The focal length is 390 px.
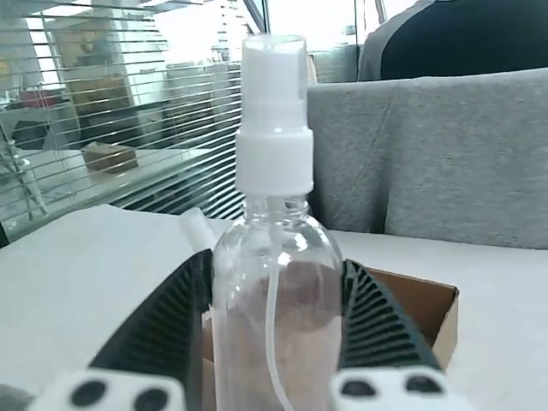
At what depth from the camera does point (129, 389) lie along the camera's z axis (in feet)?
0.236

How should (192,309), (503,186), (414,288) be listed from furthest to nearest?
(503,186)
(414,288)
(192,309)

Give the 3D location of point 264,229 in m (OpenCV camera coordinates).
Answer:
(-0.005, 0.007, 0.118)

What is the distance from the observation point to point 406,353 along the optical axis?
0.086 meters

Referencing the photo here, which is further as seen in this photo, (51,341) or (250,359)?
(51,341)

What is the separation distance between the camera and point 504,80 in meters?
0.422

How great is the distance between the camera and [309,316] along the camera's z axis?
121 millimetres

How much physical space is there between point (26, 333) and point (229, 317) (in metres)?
0.434

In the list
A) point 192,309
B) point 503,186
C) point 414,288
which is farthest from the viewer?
point 503,186

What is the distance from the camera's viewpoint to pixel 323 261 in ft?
0.393

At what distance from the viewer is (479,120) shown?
450mm

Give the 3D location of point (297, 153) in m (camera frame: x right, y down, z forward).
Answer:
(0.005, -0.015, 0.108)

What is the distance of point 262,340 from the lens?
0.121 meters

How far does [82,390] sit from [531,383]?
1.131ft

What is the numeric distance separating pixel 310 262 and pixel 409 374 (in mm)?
46

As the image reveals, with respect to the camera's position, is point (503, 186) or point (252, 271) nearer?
point (252, 271)

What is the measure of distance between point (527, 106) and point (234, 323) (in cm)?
44.0

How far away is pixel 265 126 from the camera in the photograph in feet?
0.346

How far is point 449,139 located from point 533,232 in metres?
0.155

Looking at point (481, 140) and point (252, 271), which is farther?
point (481, 140)

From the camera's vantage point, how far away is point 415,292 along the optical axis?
33.9cm

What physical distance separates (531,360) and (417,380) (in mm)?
321

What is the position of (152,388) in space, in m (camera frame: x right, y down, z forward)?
(-0.024, 0.034, 0.072)
